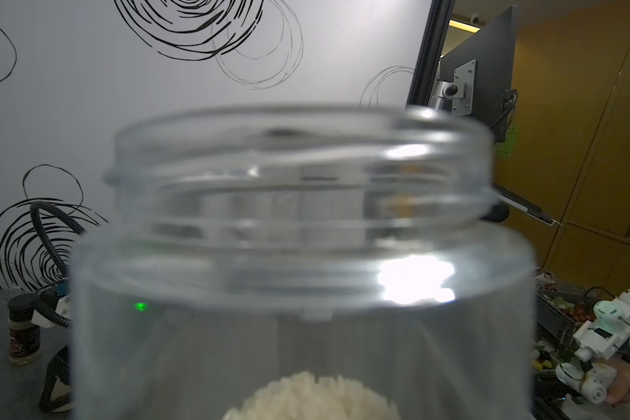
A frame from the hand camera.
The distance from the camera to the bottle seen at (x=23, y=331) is 46 cm.
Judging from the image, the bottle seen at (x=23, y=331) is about 11 cm long.
